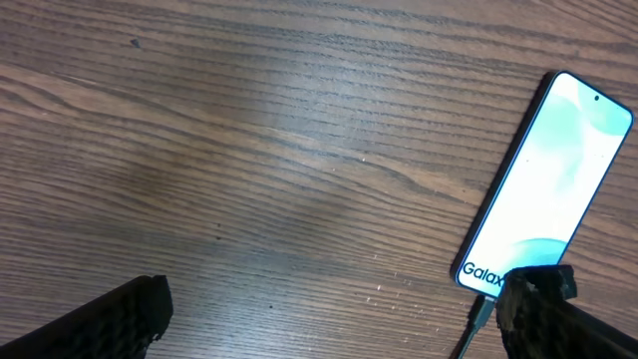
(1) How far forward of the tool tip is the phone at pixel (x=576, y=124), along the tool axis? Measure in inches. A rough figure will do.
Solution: approx. 6 inches
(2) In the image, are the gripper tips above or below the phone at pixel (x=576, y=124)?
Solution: below
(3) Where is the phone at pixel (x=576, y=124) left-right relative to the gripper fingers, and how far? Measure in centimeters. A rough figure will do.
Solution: 17 centimeters right
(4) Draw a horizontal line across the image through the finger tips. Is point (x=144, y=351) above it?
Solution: no
